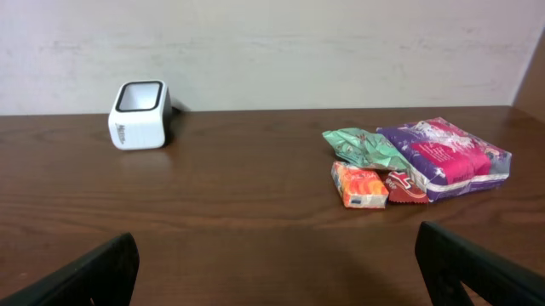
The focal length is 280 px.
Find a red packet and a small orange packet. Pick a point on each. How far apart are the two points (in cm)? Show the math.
Red packet: pixel (405, 194), depth ≈ 33.8 cm
Small orange packet: pixel (362, 189), depth ≈ 33.6 cm
Difference in the image plane ≈ 5.5 cm
Depth difference = 33.8 − 33.6 = 0.2 cm
Total distance = √(difference in the image plane² + depth difference²) = √(5.5² + 0.2²) = 5.5 cm
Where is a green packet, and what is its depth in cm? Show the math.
Location: (362, 147)
Opposite edges: (325, 138), (407, 160)
Size in pixels = √((407 − 325)² + (160 − 138)²) = 85 px
Actual size ≈ 11.0 cm
Distance from the camera = focal length × actual size ÷ size in pixels = 280 × 11.0 ÷ 85 = 36.2 cm
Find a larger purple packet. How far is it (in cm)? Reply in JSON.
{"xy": [458, 167], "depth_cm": 33.1}
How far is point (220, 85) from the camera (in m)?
0.583
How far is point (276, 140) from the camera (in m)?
0.498
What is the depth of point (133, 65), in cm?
55.8
